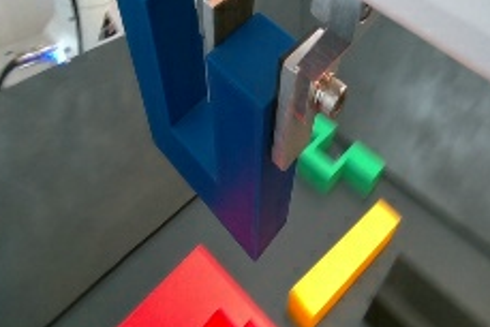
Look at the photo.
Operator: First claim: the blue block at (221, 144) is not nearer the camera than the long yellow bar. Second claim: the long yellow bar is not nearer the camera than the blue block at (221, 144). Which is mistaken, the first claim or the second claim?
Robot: The first claim
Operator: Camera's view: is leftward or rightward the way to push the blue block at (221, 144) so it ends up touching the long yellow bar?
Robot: Rightward
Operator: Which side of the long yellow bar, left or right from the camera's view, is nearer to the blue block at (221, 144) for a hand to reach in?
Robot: Left
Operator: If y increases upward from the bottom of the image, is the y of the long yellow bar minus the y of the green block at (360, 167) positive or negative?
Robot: Negative
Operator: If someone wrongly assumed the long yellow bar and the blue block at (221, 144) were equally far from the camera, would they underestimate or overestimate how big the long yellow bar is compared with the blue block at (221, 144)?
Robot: Underestimate
